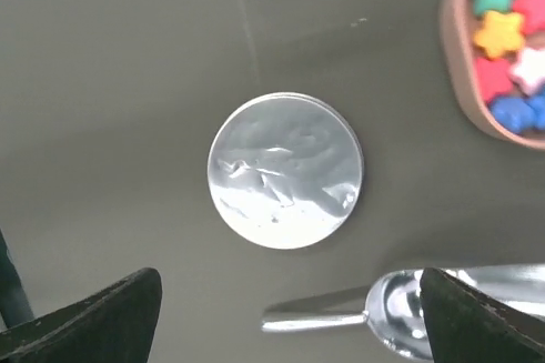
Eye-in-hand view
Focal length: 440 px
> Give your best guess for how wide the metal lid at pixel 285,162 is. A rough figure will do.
89 millimetres
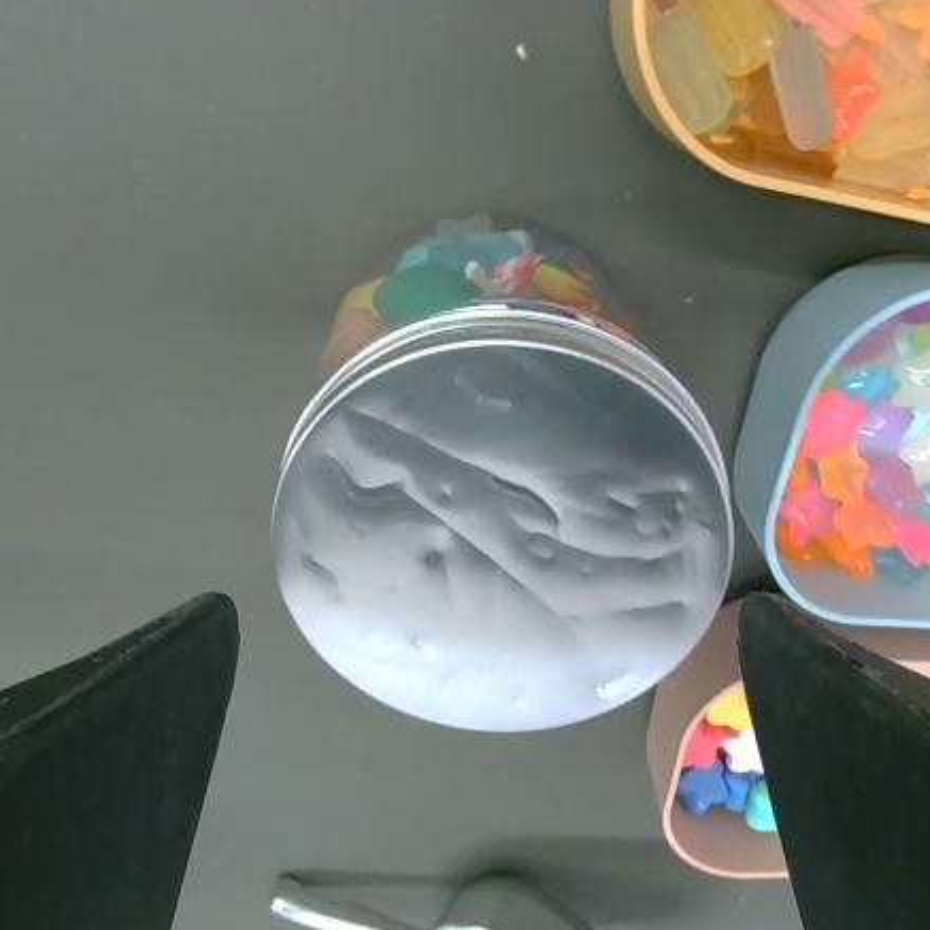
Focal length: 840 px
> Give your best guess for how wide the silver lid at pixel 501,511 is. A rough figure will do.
81 millimetres
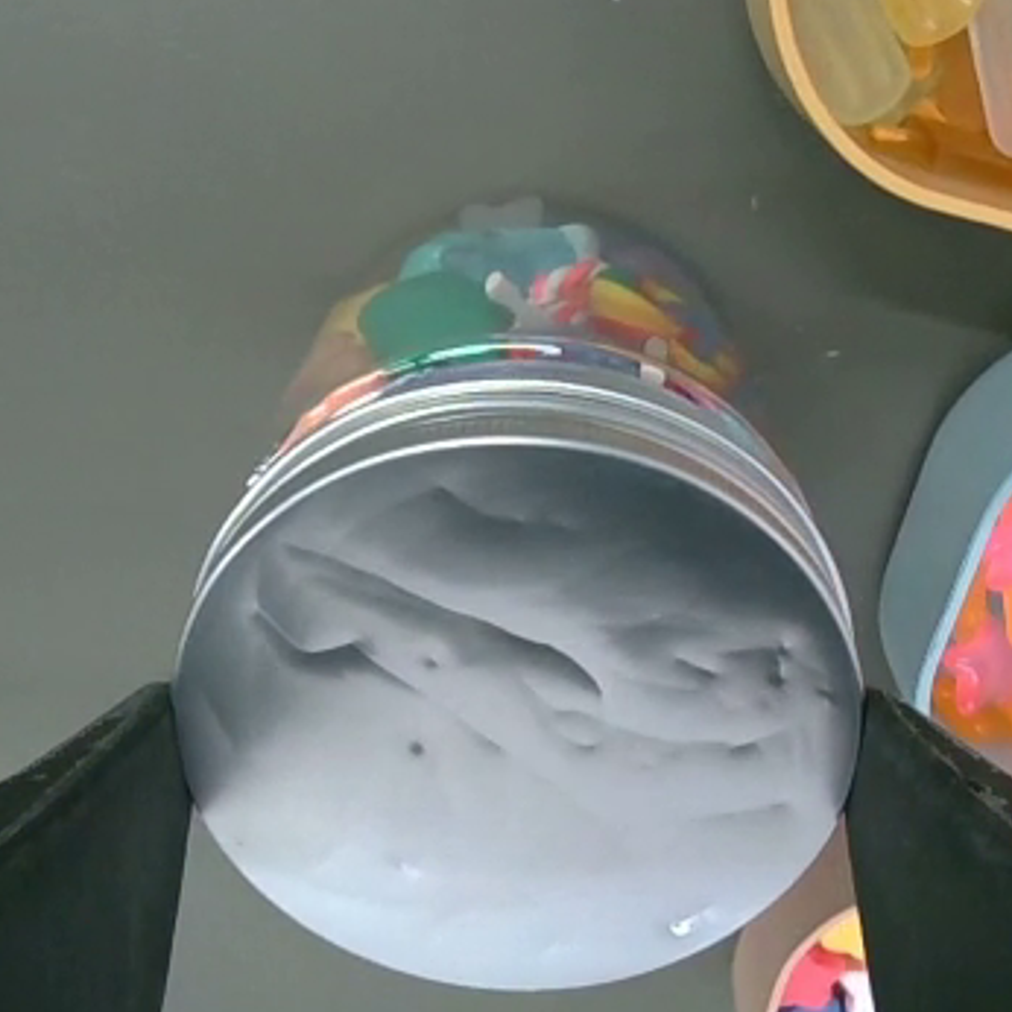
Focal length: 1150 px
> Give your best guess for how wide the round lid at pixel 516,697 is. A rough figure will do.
81 millimetres
